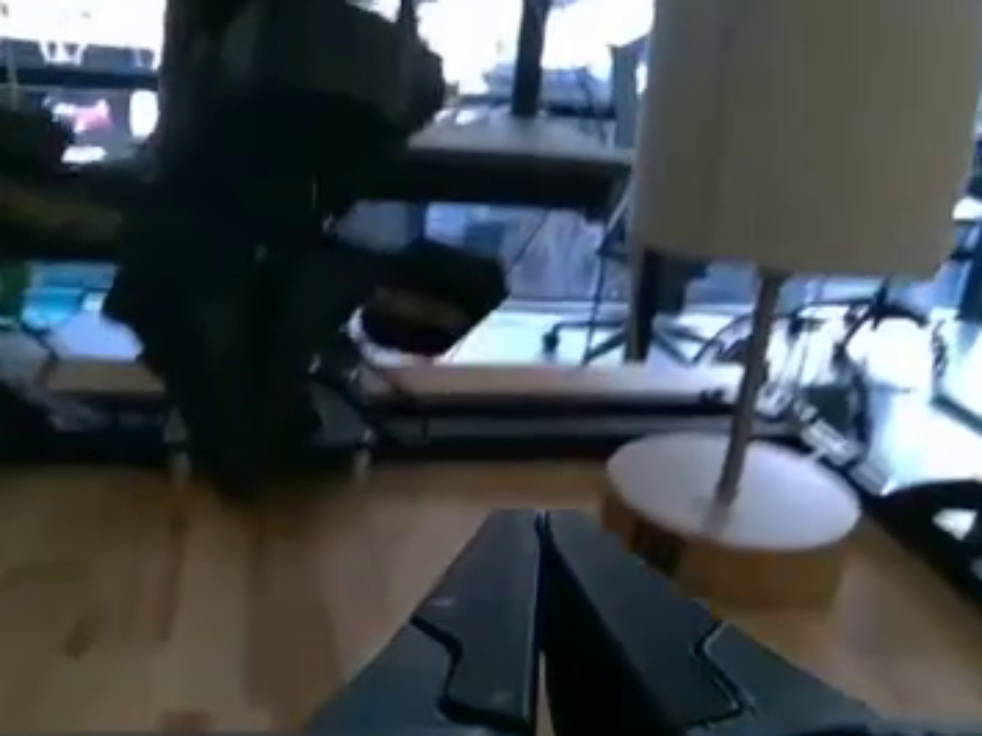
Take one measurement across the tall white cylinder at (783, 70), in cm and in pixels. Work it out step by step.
Real size ≈ 14.4 cm
Edges: (650, 54), (980, 94)
Size in the image = √((980 − 650)² + (94 − 54)²) = 332 px
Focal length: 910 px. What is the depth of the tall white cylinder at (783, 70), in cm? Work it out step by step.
Distance = focal length × real size / size in the image = 910 × 14.4 / 332 = 39.5 cm
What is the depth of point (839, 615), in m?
0.460
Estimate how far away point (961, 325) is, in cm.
399.7
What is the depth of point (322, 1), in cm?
24.8
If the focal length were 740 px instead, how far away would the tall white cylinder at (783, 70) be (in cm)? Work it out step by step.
Distance = focal length × real size / size in the image = 740 × 14.4 / 332 = 32.1 cm
